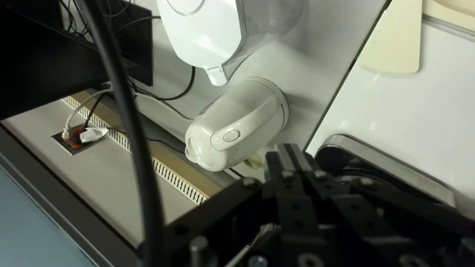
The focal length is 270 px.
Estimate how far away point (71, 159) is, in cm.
83.6
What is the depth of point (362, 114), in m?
0.44
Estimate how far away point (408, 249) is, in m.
0.07
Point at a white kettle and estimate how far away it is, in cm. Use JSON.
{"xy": [242, 132], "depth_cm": 48.1}
